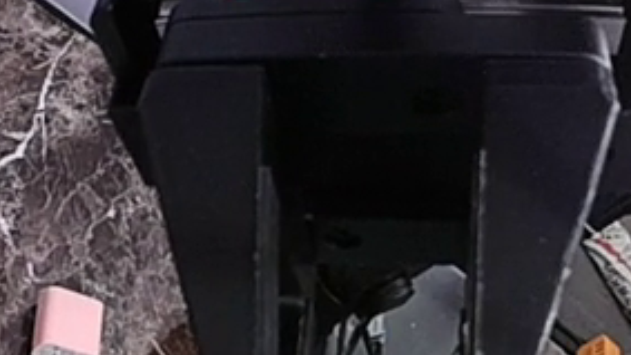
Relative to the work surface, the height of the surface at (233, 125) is 363 millimetres.
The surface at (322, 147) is 351 millimetres above the work surface.
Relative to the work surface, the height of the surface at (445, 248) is 350 millimetres.
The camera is 427 millimetres above the work surface.
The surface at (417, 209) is 354 millimetres above the work surface.
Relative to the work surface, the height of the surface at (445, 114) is 380 millimetres.
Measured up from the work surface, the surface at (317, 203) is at 341 millimetres.
